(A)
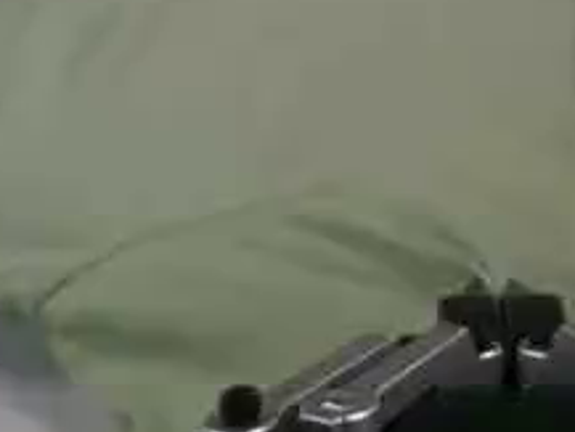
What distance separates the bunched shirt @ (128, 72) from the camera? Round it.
41cm
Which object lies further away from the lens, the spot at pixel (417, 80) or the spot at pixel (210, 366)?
the spot at pixel (417, 80)
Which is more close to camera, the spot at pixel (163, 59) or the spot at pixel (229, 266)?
the spot at pixel (229, 266)
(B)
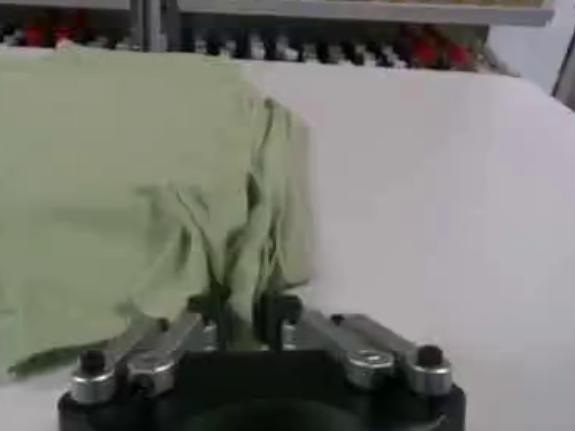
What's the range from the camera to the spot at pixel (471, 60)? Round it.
138cm
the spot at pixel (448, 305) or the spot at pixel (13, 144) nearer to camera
the spot at pixel (448, 305)
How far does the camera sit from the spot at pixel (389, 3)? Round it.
121cm
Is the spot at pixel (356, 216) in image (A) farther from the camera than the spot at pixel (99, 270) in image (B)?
yes
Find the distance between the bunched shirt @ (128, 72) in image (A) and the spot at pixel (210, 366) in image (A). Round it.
19cm
